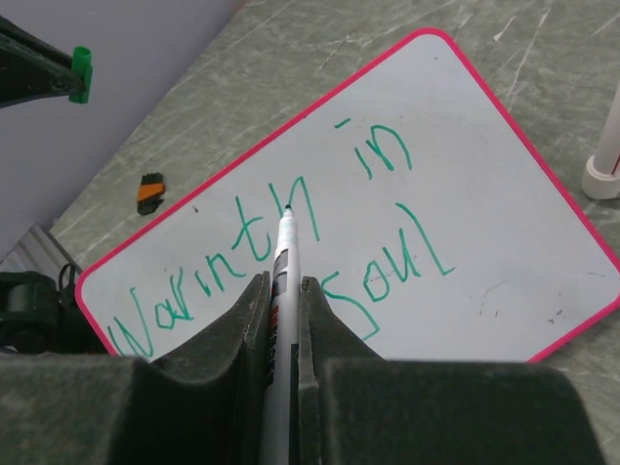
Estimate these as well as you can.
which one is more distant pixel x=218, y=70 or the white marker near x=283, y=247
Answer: pixel x=218, y=70
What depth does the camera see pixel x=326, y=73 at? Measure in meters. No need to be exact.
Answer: approximately 0.66 m
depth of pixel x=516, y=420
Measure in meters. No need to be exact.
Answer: approximately 0.03 m
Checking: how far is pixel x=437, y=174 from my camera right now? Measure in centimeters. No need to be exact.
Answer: approximately 38 cm
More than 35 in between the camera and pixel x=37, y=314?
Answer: no
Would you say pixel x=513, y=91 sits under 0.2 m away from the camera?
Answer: no
